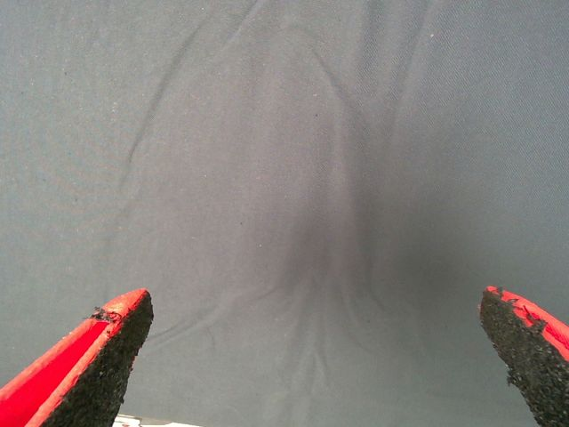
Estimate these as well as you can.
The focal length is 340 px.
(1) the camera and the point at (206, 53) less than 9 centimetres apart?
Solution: no
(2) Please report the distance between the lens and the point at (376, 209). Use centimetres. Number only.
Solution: 24.0
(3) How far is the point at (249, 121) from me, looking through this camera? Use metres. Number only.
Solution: 0.221
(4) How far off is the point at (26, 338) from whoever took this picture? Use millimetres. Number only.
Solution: 258
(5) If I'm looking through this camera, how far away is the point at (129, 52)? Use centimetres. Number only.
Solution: 20.7
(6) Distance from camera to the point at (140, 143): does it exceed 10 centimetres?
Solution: yes
